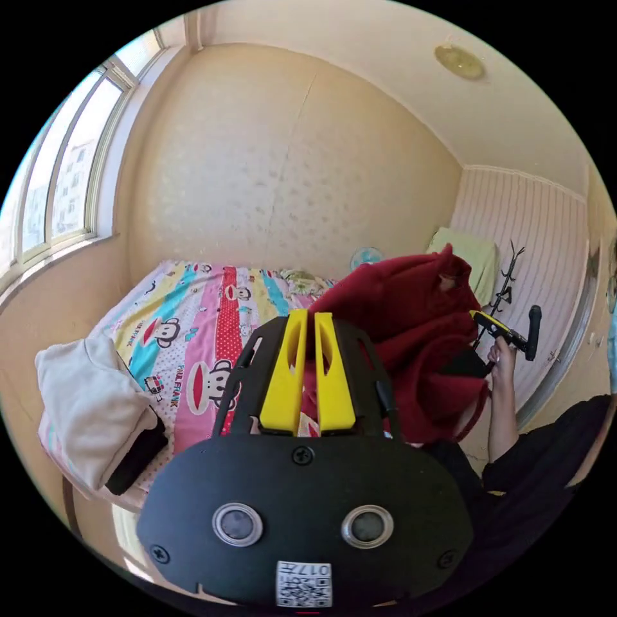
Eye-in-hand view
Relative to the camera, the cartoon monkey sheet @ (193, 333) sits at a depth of 0.7 m.
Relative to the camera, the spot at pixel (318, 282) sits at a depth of 1.8 m.
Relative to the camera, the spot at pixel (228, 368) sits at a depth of 0.6 m.
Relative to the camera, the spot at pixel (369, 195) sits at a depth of 1.6 m.
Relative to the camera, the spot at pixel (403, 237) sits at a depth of 2.0 m.
